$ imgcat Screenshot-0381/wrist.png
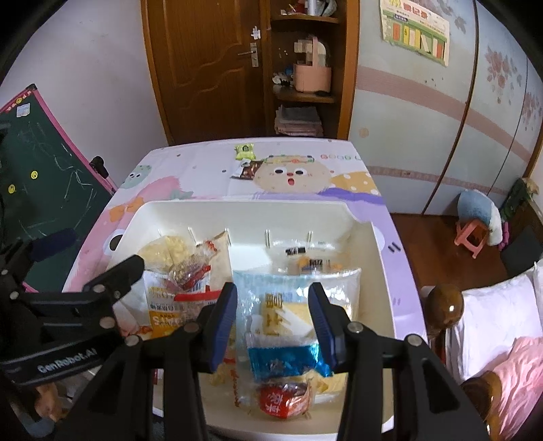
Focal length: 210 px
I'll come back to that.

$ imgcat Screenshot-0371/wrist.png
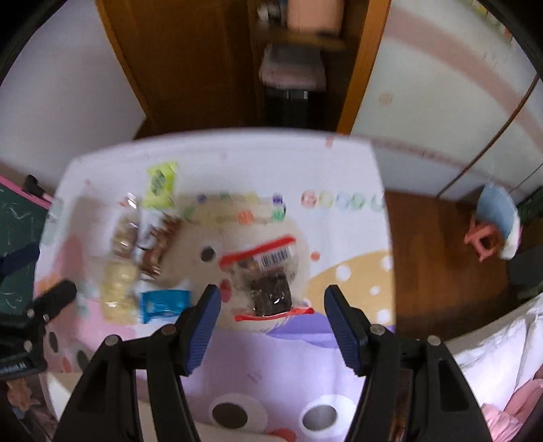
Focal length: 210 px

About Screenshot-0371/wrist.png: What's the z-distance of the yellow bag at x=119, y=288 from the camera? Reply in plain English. 6.9in, roughly.
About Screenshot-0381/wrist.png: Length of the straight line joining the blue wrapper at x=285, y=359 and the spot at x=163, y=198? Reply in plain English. The distance is about 15.8in.
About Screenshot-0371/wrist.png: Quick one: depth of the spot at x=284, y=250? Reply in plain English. The depth is 8.9in.
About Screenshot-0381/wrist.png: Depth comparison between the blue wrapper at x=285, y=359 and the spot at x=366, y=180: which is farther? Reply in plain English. The spot at x=366, y=180 is the farther one.
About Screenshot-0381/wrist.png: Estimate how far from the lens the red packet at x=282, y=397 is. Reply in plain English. Approximately 5.3in.
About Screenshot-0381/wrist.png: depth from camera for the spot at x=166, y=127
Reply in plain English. Its depth is about 54.7in.
